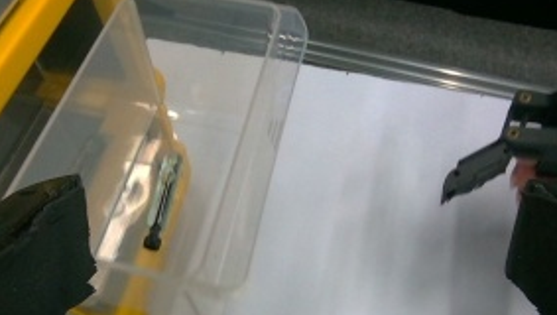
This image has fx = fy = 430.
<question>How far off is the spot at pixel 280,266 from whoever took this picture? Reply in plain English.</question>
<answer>The camera is separated from the spot at pixel 280,266 by 32 cm.</answer>
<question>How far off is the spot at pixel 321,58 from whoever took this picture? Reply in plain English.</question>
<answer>The camera is separated from the spot at pixel 321,58 by 129 cm.</answer>
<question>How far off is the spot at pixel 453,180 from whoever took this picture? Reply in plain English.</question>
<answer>The camera is separated from the spot at pixel 453,180 by 23 cm.</answer>
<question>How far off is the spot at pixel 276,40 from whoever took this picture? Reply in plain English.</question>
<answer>The camera is separated from the spot at pixel 276,40 by 17 cm.</answer>
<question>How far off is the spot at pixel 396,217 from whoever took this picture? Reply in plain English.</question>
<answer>The camera is separated from the spot at pixel 396,217 by 34 cm.</answer>
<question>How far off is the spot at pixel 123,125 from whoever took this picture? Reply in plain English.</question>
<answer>The camera is separated from the spot at pixel 123,125 by 21 cm.</answer>
